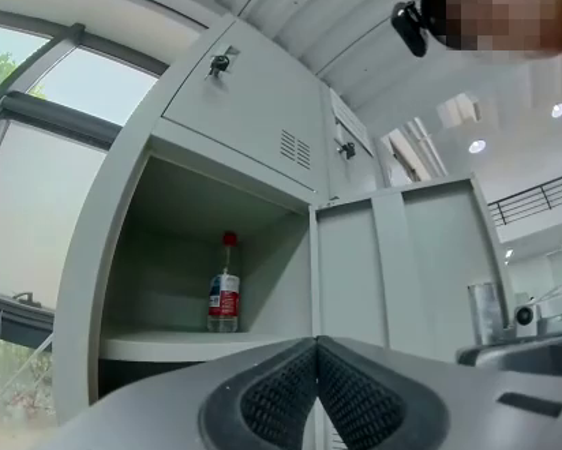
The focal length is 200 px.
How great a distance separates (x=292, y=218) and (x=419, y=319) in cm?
27.1

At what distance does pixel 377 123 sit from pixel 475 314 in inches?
76.89

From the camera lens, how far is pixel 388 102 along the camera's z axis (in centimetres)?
157.0

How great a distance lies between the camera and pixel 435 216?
0.23 metres

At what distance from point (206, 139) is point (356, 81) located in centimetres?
185.0

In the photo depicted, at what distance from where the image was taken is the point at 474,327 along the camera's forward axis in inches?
6.16

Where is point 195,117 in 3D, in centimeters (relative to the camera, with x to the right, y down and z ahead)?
(-11.5, -14.2, 25.8)

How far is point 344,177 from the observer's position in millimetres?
428

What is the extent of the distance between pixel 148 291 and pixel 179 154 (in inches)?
15.18

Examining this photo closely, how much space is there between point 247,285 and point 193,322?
0.20m

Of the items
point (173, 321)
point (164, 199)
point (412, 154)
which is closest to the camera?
point (164, 199)

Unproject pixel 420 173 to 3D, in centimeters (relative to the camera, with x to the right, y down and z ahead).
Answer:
(351.9, -139.7, 448.1)

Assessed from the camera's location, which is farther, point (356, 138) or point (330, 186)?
point (356, 138)

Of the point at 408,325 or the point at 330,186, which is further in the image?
the point at 330,186

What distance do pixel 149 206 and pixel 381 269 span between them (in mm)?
412

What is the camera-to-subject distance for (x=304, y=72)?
0.52m

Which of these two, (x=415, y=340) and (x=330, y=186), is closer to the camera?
(x=415, y=340)

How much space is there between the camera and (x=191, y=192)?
31.9cm

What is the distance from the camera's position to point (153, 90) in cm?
22.7

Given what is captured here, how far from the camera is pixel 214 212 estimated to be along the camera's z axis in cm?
38.0

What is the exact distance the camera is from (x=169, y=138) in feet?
0.74

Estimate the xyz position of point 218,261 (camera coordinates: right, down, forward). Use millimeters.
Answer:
(-151, 85, 491)

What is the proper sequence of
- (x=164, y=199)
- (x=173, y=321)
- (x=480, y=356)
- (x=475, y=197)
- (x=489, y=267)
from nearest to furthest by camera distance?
(x=480, y=356) → (x=489, y=267) → (x=475, y=197) → (x=164, y=199) → (x=173, y=321)
